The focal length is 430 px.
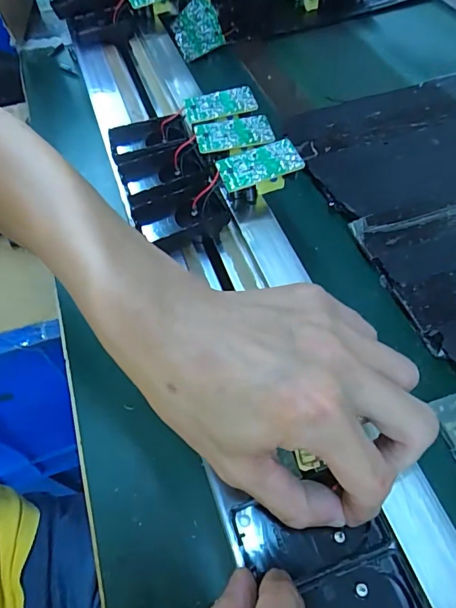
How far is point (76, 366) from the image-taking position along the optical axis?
35.5cm

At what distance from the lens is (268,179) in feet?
1.091

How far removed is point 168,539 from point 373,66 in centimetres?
59.8

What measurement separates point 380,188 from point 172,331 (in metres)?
0.328

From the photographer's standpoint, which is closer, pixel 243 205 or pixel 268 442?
pixel 268 442

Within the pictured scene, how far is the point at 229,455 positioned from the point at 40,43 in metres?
0.698

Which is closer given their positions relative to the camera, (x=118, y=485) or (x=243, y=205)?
(x=118, y=485)

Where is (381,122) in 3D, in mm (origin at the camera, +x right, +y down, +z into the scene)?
(173, -204, 484)

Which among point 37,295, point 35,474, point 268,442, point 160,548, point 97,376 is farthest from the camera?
point 35,474

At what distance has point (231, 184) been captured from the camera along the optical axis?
334 millimetres

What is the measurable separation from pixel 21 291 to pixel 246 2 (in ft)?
1.588

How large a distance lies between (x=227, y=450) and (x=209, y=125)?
282mm

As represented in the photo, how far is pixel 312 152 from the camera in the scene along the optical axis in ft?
1.512

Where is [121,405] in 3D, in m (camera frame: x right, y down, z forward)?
(-0.083, 0.079, 0.333)

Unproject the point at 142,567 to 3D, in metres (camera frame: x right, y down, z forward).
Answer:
(-0.055, 0.169, 0.274)

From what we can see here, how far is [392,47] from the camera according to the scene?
610mm

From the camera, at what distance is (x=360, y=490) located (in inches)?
6.93

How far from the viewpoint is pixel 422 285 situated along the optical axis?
364mm

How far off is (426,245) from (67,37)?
1.923 feet

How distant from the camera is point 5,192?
0.809ft

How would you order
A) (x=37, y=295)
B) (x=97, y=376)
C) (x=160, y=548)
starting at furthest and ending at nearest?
(x=37, y=295), (x=97, y=376), (x=160, y=548)

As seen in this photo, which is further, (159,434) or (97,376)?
(97,376)

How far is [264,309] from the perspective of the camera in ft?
0.649
